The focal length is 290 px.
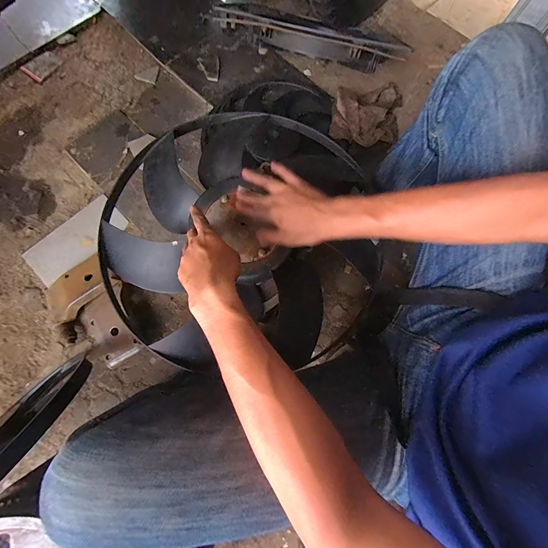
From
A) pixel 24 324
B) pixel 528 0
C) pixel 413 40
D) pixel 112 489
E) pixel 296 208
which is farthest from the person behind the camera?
pixel 413 40

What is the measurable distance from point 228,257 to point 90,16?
115.2 cm

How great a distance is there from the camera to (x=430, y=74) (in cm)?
92.6

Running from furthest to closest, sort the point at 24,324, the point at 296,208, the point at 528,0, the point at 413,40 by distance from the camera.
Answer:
the point at 413,40 → the point at 24,324 → the point at 528,0 → the point at 296,208

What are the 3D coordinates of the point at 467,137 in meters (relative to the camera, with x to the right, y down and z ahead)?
(0.246, -0.174, 0.370)

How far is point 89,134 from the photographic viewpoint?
0.848 meters

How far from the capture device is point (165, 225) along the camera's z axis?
500 millimetres

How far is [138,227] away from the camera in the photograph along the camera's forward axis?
0.785 meters

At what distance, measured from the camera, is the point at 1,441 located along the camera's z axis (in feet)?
1.504

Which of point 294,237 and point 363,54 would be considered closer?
point 294,237

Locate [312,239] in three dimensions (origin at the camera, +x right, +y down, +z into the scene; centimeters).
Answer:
(5.4, -4.9, 41.2)

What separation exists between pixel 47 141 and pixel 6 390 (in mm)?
678

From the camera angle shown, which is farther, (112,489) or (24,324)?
(24,324)

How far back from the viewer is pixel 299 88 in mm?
858

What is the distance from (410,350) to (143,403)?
31.6cm

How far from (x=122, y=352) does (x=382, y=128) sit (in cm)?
88.8

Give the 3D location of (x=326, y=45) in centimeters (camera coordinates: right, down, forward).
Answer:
(11.9, -52.0, 66.4)

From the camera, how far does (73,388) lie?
57.3cm

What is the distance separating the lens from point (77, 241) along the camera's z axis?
758 millimetres

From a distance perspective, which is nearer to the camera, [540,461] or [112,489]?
[540,461]

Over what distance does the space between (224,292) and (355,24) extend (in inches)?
44.07

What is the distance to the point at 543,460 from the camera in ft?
0.635

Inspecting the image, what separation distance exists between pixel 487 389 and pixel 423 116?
39.0 cm
